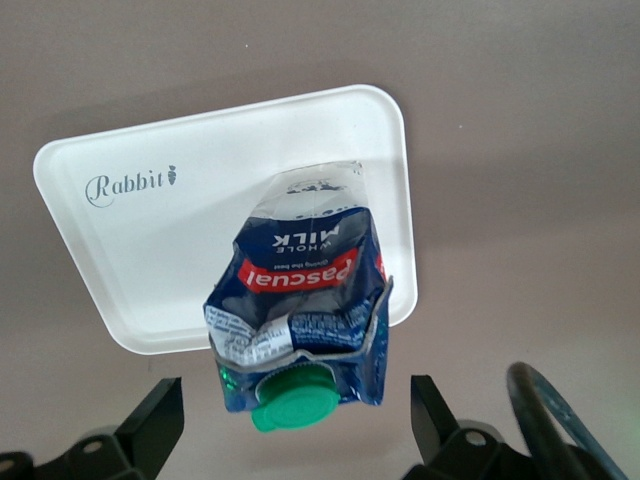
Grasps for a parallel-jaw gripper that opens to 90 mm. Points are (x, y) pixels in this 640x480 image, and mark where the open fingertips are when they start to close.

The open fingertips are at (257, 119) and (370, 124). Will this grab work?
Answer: No

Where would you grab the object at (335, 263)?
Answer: [[217, 387], [409, 368]]

